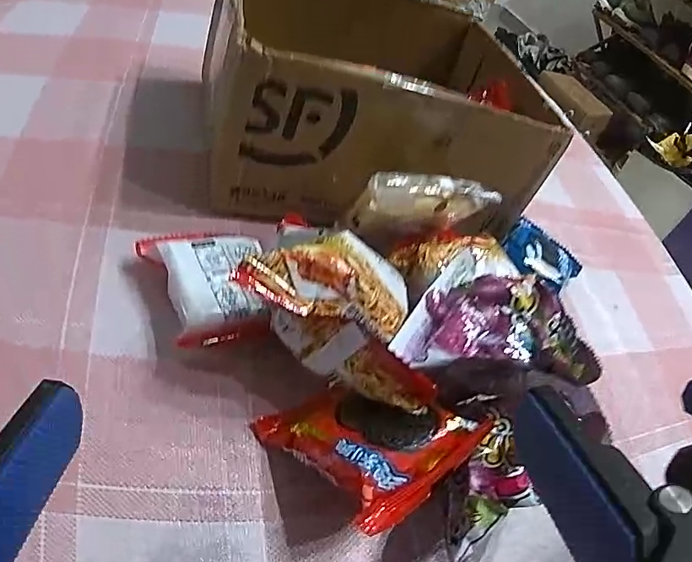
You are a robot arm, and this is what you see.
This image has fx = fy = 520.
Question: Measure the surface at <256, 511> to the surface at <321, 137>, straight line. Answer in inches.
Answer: 8.5

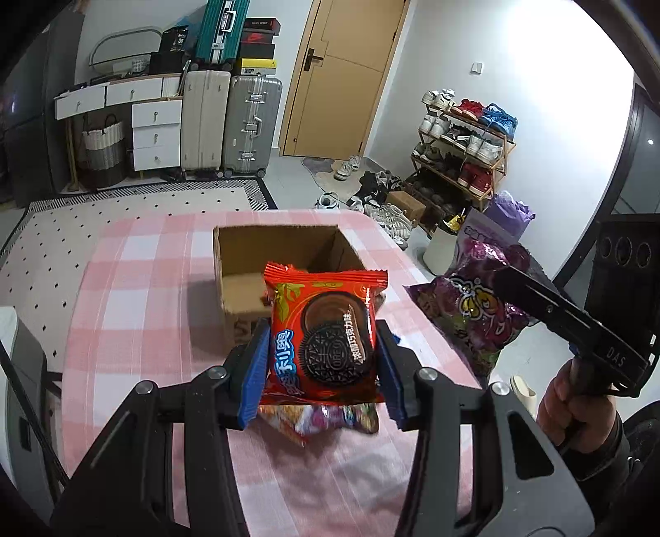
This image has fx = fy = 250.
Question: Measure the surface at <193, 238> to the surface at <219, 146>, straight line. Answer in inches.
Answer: 73.4

